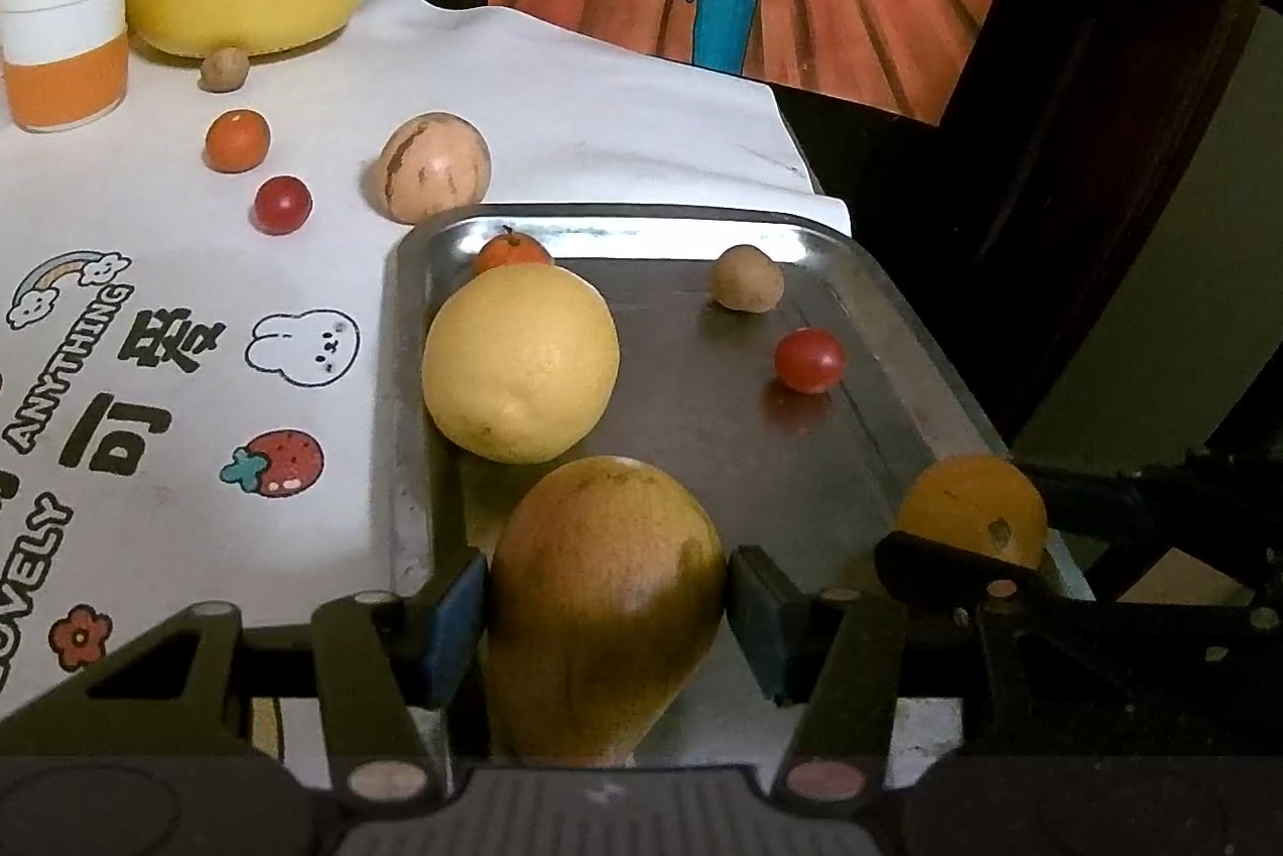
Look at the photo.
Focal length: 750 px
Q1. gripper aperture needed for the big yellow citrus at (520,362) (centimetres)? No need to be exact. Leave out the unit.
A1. 5

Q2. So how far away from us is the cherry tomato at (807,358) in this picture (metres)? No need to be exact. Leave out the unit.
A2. 0.26

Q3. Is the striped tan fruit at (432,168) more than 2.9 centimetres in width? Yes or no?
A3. Yes

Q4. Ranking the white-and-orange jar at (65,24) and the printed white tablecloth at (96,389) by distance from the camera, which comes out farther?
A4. white-and-orange jar

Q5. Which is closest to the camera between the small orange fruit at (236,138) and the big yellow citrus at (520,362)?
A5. big yellow citrus

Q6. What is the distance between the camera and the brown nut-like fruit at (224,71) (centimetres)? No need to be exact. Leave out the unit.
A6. 36

